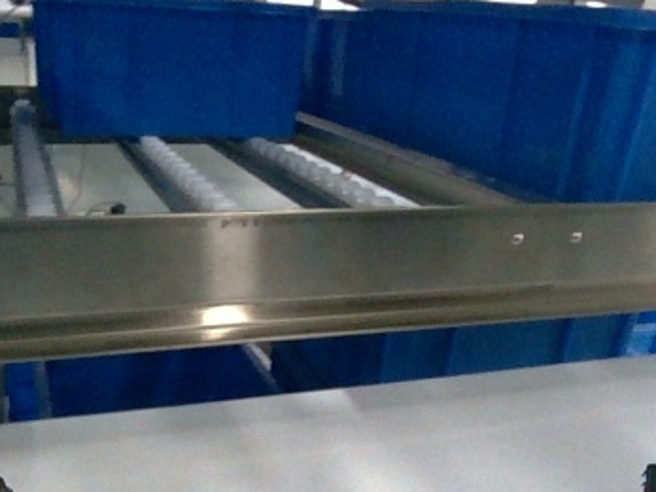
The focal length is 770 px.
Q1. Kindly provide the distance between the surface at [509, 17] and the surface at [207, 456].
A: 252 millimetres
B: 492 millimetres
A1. B

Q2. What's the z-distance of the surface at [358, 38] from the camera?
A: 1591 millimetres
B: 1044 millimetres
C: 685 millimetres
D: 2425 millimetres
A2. B

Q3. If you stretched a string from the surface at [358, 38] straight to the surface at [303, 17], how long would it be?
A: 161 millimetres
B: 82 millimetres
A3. B

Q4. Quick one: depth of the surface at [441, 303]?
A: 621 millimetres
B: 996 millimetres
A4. A

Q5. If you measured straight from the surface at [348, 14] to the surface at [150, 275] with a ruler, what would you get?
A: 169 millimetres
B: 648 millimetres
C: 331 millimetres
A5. B

